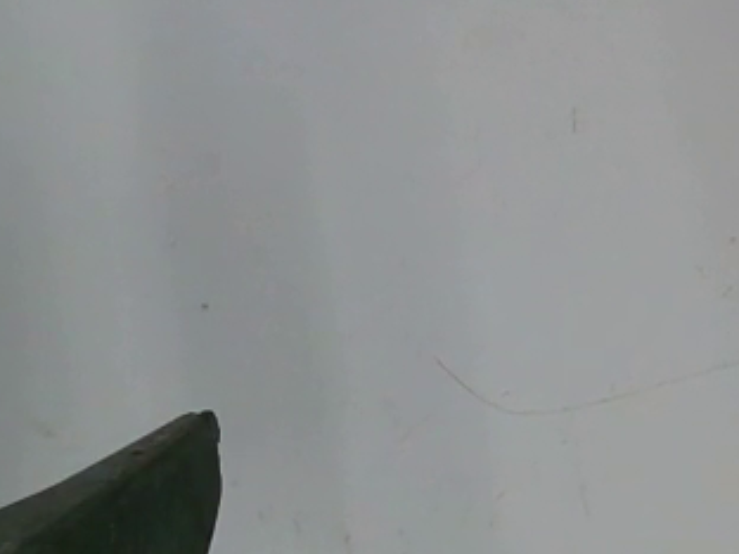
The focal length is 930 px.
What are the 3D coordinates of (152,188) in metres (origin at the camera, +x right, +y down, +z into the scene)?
(-0.082, -0.034, 0.375)

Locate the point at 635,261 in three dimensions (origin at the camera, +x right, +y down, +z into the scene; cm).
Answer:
(10.2, -0.6, 34.6)

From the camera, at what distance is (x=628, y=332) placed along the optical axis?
1.125 feet

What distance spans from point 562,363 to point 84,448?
184 mm

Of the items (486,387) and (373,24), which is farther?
(373,24)

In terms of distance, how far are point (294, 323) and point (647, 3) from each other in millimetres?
187

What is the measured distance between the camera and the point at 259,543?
352 millimetres

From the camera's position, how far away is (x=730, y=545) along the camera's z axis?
0.327 meters

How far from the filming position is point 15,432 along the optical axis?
370mm

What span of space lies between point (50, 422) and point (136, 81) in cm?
13.6

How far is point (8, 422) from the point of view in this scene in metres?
0.371

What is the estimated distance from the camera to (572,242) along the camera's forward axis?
1.149 ft

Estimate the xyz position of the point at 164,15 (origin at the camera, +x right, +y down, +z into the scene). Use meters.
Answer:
(-0.079, -0.103, 0.384)

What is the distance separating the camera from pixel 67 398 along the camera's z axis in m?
0.369

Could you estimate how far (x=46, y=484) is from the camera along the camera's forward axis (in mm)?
366

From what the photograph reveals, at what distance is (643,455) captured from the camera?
336mm

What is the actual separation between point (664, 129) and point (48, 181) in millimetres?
240

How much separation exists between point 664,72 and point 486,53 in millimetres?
70

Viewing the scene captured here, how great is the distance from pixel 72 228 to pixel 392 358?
134 millimetres
